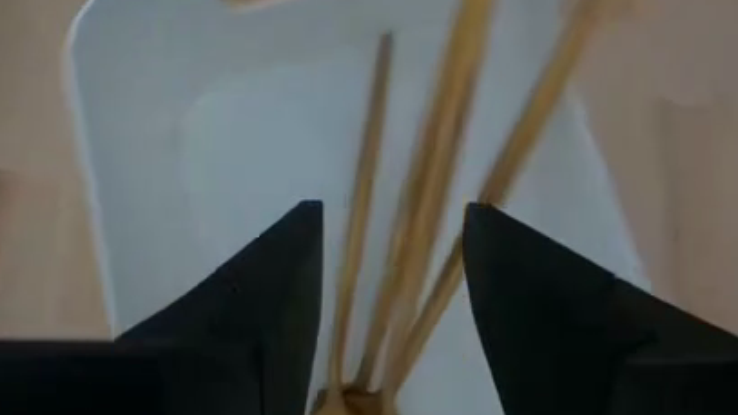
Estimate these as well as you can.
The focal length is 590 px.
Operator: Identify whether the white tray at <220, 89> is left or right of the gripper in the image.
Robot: left
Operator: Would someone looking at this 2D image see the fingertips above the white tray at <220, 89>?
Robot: no
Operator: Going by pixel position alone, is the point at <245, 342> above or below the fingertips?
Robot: below
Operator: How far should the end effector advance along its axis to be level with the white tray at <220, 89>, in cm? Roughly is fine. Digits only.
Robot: 13
